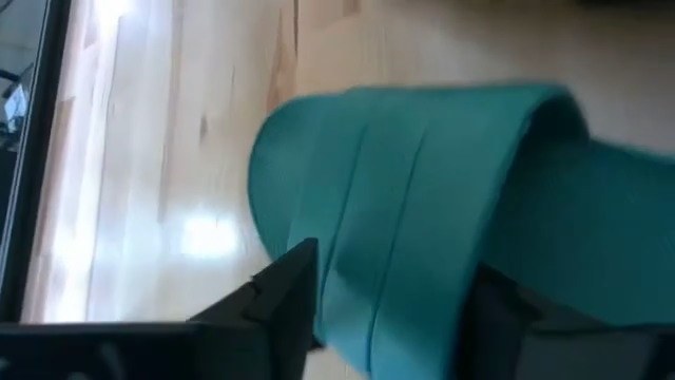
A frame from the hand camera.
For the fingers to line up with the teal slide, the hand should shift 0.6 in right.
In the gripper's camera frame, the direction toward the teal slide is up.
